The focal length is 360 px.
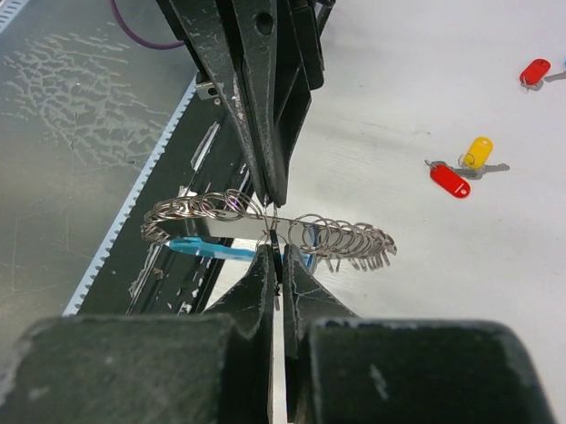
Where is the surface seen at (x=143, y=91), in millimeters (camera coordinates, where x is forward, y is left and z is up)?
(481, 190, 164)

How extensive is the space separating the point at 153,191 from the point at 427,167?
1.060 feet

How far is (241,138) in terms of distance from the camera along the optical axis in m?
0.165

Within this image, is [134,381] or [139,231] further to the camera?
[139,231]

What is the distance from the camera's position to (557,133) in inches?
16.39

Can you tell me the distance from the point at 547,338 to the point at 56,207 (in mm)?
543

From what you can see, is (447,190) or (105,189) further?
(105,189)

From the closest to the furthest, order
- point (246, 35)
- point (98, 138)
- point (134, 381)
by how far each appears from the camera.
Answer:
point (134, 381), point (246, 35), point (98, 138)

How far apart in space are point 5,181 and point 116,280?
0.209 m

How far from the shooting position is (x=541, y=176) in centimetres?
39.6

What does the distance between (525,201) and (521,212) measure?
0.016 m

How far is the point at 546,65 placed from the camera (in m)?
0.446

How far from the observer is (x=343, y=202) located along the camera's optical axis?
0.402 m

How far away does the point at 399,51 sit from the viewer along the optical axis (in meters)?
0.483

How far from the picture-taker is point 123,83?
1.604 ft

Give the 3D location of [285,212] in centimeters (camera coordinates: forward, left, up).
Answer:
(40.2, -0.3, 0.0)

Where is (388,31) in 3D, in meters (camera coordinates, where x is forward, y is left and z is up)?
(0.498, -0.149, 0.256)

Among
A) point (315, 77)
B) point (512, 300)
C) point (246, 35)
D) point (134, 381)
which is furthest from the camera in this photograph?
point (512, 300)

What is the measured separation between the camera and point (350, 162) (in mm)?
420

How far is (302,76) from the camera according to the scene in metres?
0.198

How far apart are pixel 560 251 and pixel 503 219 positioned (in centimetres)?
6.1

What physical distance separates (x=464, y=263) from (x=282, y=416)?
0.338m
